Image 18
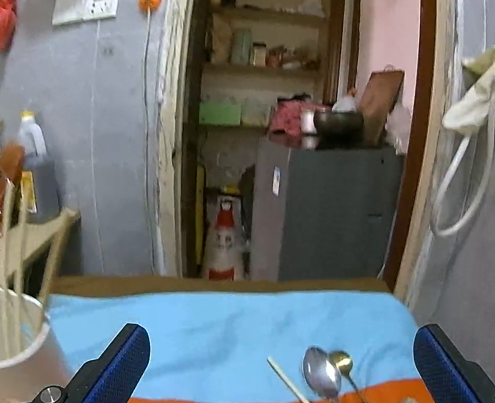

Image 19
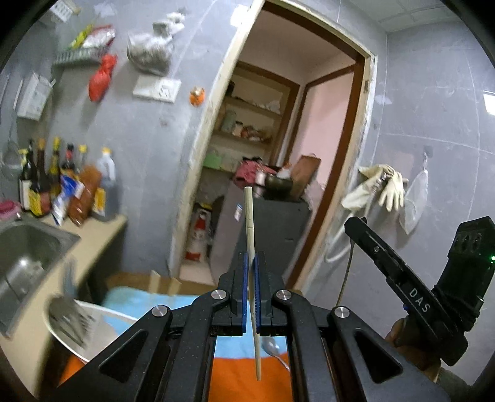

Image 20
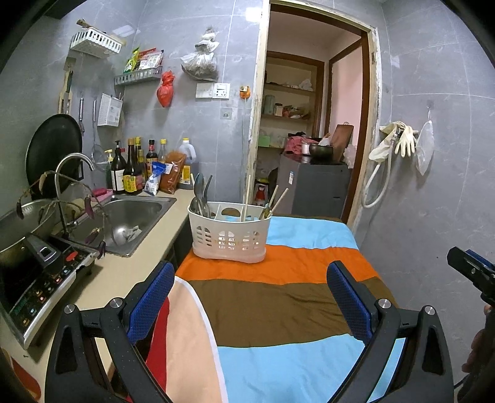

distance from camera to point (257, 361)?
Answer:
Roughly 22.0 centimeters
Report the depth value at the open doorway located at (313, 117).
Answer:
Roughly 203.4 centimeters
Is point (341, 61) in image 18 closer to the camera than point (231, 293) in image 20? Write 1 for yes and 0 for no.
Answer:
0
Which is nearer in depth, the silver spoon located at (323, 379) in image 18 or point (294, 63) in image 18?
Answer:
The silver spoon located at (323, 379) in image 18
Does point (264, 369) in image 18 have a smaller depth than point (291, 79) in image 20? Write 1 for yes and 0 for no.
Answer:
1
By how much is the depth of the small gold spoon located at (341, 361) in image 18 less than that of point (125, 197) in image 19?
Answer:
34.1 centimeters
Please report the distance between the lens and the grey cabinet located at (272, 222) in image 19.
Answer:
Roughly 125.8 centimeters
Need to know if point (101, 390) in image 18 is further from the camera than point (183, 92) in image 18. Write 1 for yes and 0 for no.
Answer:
0
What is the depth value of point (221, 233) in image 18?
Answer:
Roughly 174.1 centimeters
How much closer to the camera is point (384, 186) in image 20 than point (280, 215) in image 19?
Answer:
34.0 centimeters
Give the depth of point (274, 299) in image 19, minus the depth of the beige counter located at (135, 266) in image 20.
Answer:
-30.4 centimeters
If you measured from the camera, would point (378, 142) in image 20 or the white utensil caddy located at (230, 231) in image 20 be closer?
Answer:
The white utensil caddy located at (230, 231) in image 20
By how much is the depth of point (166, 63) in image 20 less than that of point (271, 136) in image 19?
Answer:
131.2 centimeters
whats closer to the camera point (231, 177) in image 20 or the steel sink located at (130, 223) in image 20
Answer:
The steel sink located at (130, 223) in image 20
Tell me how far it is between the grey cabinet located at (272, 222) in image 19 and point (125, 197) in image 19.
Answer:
Roughly 91.0 centimeters
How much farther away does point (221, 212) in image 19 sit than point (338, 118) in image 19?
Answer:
Roughly 51.0 centimeters
